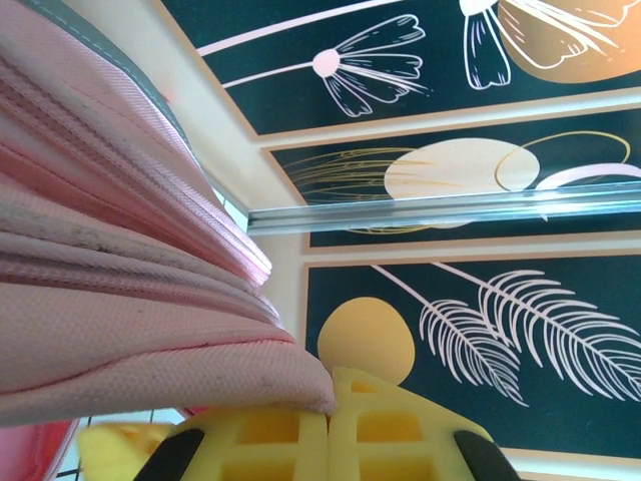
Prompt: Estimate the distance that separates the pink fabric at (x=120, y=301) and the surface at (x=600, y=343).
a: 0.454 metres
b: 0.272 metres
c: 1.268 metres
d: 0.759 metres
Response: d

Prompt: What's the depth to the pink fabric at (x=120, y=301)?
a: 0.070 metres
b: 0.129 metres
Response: a

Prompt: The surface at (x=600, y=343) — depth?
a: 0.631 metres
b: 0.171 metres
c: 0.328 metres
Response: a

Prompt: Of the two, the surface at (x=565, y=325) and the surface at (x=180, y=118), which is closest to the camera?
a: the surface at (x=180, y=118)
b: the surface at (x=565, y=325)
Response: a

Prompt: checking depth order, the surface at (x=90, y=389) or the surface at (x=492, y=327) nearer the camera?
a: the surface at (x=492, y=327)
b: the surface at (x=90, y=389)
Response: b

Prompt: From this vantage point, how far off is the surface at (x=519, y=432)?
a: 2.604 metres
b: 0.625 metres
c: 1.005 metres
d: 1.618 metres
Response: b

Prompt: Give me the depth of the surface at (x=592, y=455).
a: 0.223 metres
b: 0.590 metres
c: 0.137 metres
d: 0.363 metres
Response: b

